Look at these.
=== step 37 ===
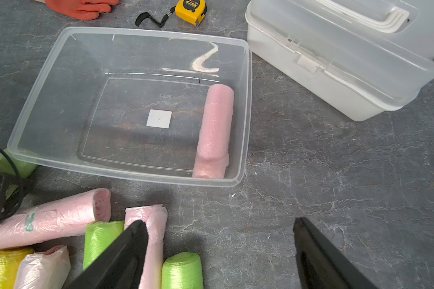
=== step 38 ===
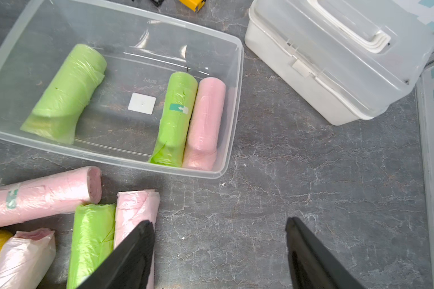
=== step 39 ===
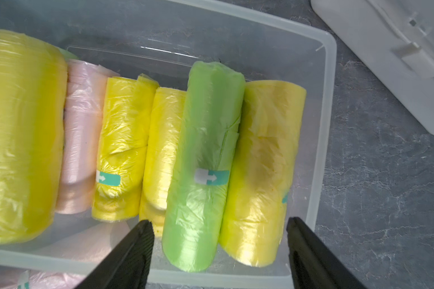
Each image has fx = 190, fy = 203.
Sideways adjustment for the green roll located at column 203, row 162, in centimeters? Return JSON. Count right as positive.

{"right_cm": -1.2}

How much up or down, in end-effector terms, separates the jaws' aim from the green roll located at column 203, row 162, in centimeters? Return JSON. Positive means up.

{"up_cm": 0.4}

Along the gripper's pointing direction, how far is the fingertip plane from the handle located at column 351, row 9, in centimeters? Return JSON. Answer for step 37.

{"estimate_cm": 22.7}

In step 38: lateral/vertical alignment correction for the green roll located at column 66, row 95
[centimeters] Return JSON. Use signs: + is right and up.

{"right_cm": -22.0, "up_cm": 0.5}

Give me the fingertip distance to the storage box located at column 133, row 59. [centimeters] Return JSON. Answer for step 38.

{"estimate_cm": 34.5}

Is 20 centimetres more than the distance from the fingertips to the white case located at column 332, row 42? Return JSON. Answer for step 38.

{"estimate": false}

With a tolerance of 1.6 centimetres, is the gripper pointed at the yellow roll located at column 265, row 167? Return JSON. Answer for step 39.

{"estimate": false}

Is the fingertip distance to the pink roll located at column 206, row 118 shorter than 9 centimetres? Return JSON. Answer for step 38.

{"estimate": false}

